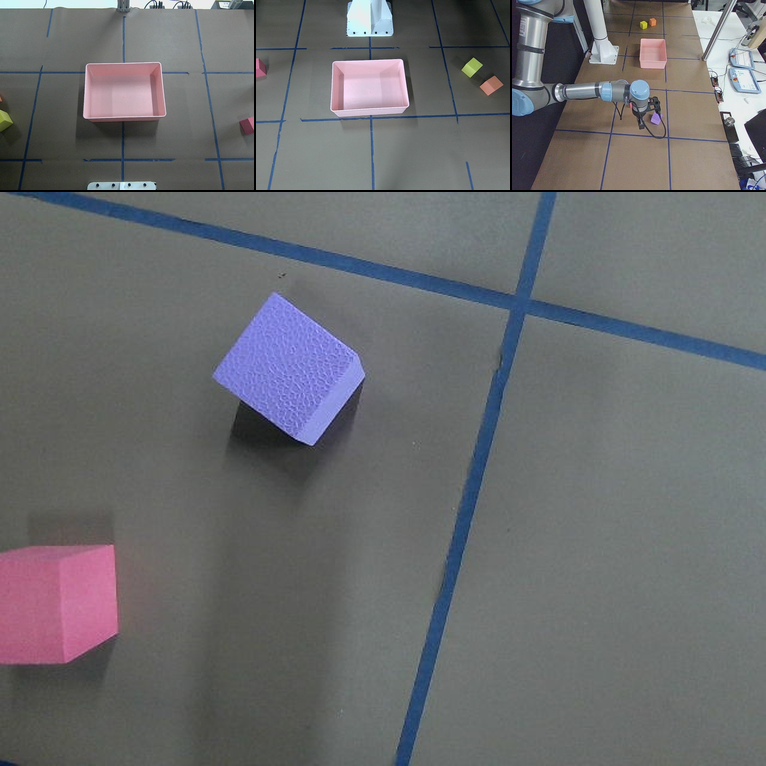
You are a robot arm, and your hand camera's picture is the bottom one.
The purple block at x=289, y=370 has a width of 7.3 centimetres.
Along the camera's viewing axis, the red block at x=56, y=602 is 31.2 centimetres out.
